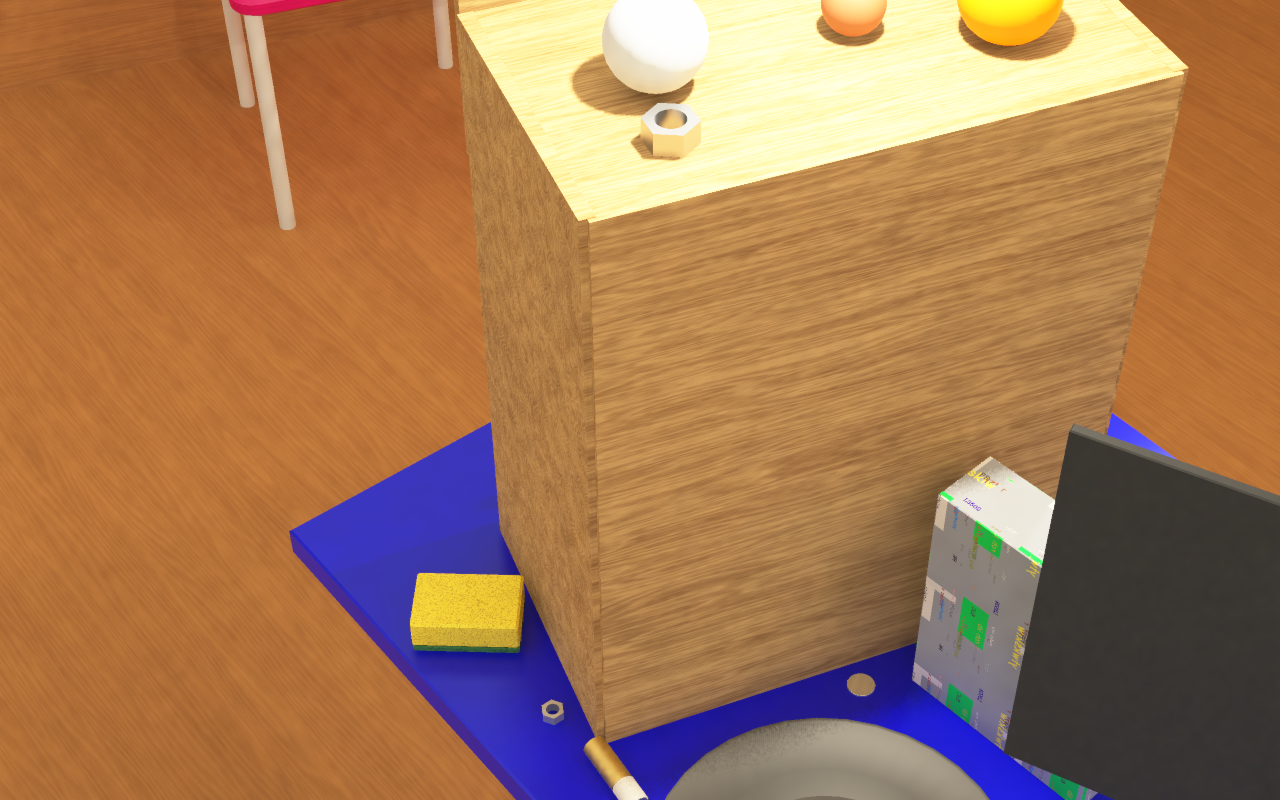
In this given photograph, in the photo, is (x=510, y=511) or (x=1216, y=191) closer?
(x=510, y=511)

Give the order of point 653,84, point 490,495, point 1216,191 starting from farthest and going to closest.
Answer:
point 1216,191 > point 490,495 > point 653,84

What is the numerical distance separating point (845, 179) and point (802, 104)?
6.3cm

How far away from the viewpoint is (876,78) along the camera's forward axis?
4.115ft

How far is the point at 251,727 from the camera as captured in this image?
264.1 cm

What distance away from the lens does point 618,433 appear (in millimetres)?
1280

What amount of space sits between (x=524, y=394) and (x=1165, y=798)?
0.526 meters

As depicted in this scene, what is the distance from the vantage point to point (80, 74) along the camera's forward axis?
372.7cm

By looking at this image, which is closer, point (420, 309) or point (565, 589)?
point (565, 589)

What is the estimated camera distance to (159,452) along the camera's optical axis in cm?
301.4

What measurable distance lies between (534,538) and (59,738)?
4.411 feet

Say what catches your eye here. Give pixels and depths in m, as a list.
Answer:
- nut (553, 717): 1.513 m

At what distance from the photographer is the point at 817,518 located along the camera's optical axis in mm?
1419

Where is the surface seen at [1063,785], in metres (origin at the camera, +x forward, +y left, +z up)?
(1.457, -0.313, -0.285)

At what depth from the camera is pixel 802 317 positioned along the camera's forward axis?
1.273 metres

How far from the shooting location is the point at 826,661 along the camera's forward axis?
1.544 metres

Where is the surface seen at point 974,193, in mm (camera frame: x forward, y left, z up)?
(1256, -213, 132)

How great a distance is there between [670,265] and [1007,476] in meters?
0.351
